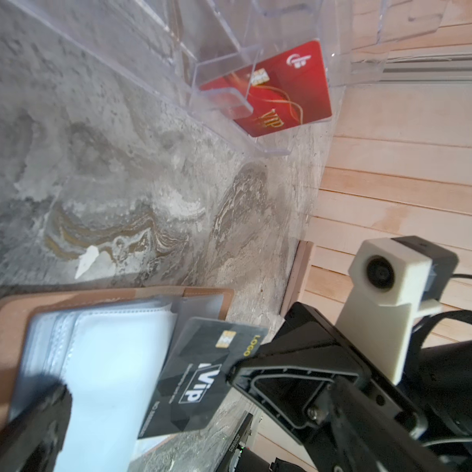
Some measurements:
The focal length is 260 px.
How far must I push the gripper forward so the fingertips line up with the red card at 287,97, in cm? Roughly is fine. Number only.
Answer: 10
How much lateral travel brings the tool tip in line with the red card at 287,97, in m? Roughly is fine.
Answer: right: 0.05
